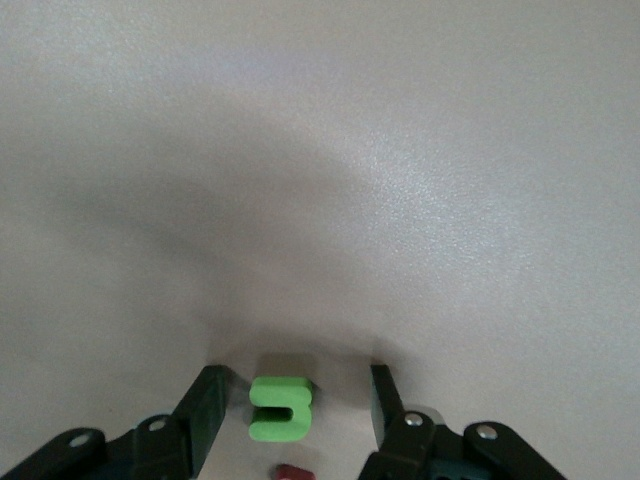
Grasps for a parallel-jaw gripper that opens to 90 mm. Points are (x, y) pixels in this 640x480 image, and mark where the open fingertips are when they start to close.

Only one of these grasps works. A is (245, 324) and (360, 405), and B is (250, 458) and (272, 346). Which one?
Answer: B

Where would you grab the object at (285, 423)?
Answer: [[224, 405], [340, 406]]

